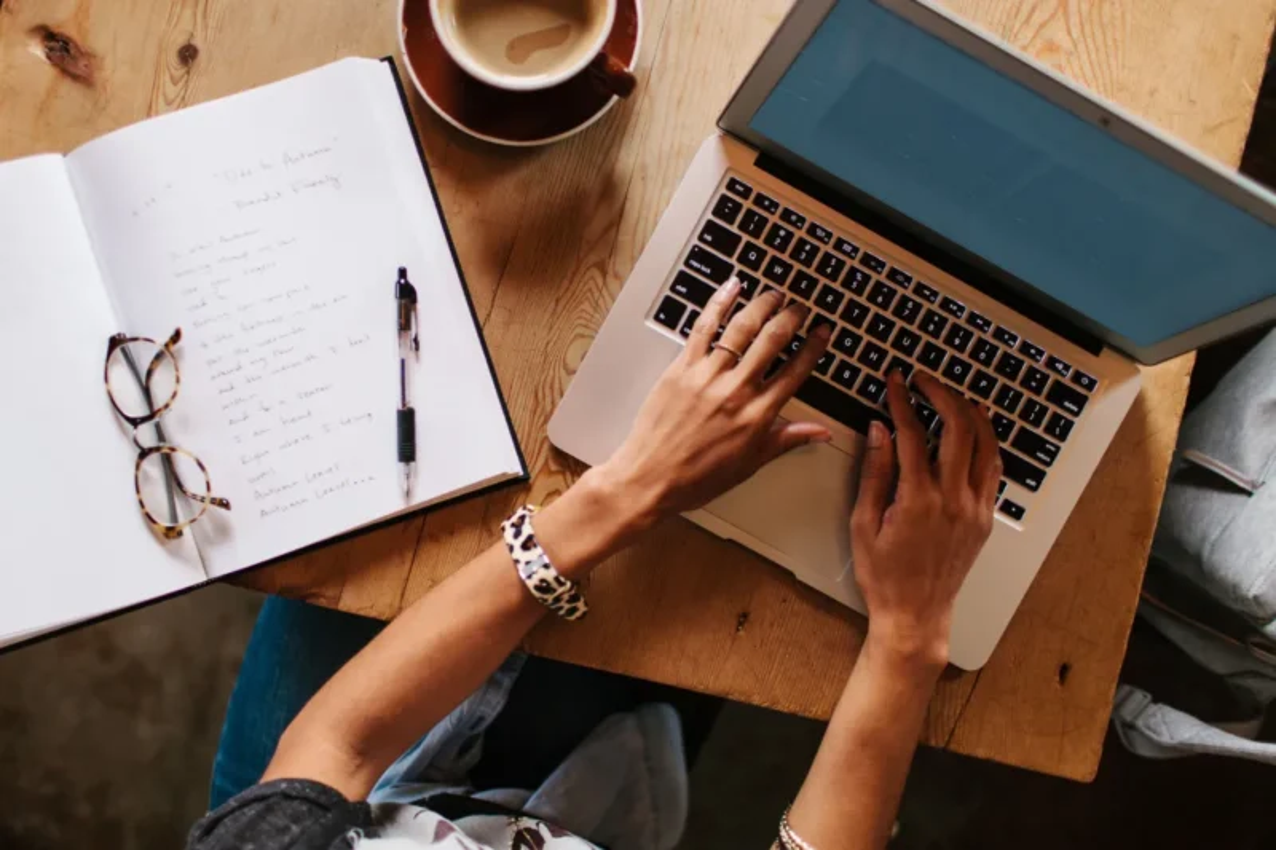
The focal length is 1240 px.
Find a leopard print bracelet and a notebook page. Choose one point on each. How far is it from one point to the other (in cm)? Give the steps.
Leopard print bracelet: at (539, 568), depth ≈ 77.0 cm
Notebook page: at (294, 308), depth ≈ 79.5 cm
Offset in the image plane ≈ 22.8 cm
Depth offset = 79.5 - 77.0 = 2.5 cm
Total distance = √(offset in the image plane² + depth offset²) = √(22.8² + 2.5²) = 22.9 cm
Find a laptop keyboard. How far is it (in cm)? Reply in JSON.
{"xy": [881, 330], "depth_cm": 78.7}
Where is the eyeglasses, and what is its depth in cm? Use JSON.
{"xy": [160, 456], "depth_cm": 78.4}
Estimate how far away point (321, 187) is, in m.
0.80
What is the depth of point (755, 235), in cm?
78.6
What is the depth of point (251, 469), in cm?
78.4
